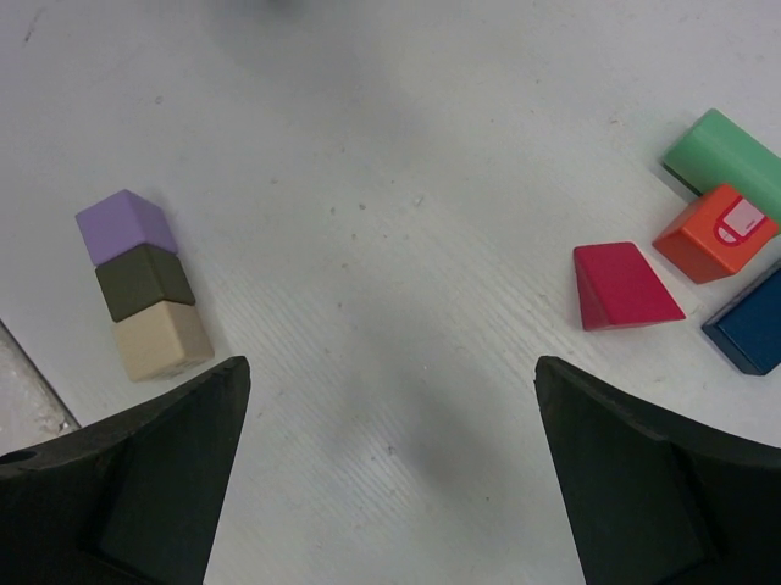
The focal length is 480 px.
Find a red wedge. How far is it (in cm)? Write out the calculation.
Location: (622, 284)
Edge pixels: (577, 289), (659, 280)
Span in pixels = sqrt((659 - 577)^2 + (289 - 280)^2) = 82 px
Real span: about 3.5 cm
Depth = focal length * real span / span in pixels = 480 * 3.5 / 82 = 20.5 cm
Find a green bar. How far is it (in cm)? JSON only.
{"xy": [730, 155], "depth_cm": 20.4}
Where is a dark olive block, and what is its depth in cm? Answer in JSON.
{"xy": [144, 279], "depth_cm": 22.3}
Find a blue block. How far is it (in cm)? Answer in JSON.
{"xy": [747, 322], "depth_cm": 20.7}
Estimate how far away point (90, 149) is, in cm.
26.8
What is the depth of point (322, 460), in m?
0.232
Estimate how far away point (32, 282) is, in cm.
26.0
